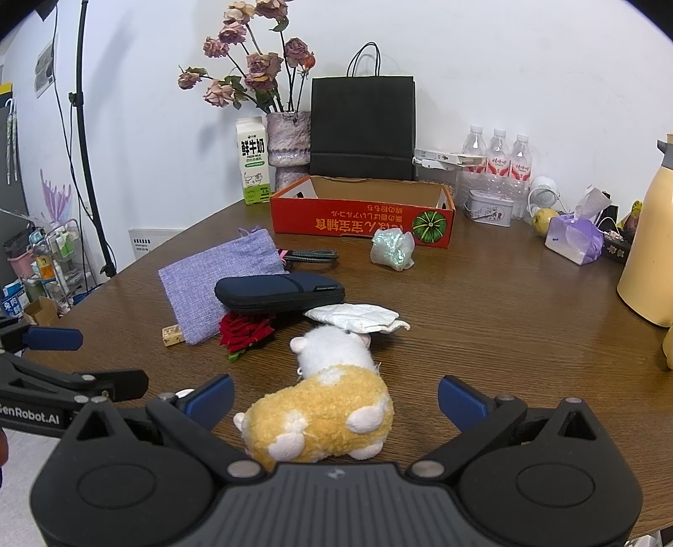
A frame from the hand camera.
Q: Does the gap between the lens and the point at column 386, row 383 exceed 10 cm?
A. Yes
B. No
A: A.
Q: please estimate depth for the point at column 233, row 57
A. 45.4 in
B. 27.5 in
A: B.
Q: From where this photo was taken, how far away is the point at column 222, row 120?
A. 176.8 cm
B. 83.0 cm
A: B.
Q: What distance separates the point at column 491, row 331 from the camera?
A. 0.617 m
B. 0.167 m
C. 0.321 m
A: C.
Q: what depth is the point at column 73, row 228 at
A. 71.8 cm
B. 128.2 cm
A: B.
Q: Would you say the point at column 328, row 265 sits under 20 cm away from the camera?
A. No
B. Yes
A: A.
